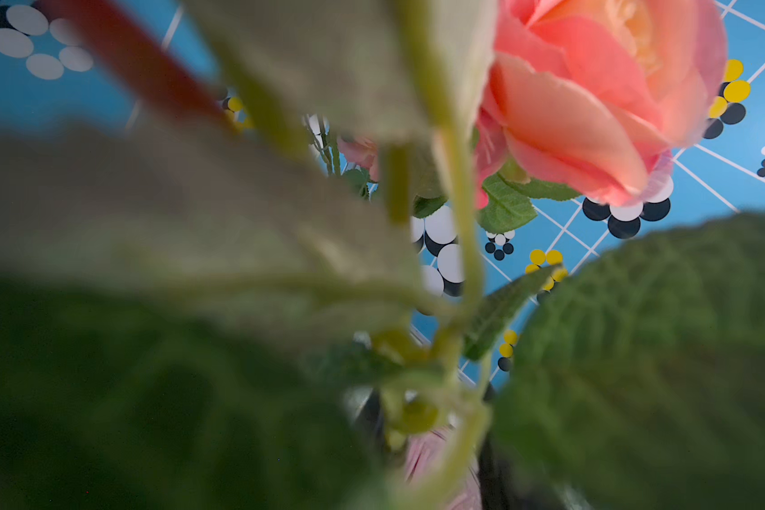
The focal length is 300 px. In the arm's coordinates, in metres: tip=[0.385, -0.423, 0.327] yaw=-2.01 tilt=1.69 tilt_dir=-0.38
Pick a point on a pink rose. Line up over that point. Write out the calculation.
Pink rose: at (602, 88)
Where the gripper would land: (427, 394)
Offset right in the image ≈ -0.006 m (measured in the arm's xy plane; from this camera angle, the point appears right of the landing spot)
Offset up in the image ≈ -0.001 m
Image right, in the arm's axes = (cos(yaw), sin(yaw)) = (cos(-2.01), sin(-2.01)) = (-0.425, -0.905)
Image up, in the arm's axes = (-sin(yaw), cos(yaw)) = (0.905, -0.425)
Move = offset right × image right + offset up × image up = -0.006 × (-0.425, -0.905) + (-0.001) × (0.905, -0.425) = (0.002, 0.006) m
New position = tip + move = (0.385, -0.423) + (0.002, 0.006) = (0.387, -0.417) m
Distance to move = √(0.002² + 0.006²) = 0.006 m
Lined up already (within 0.02 m)? 0.006 < 0.02, so yes
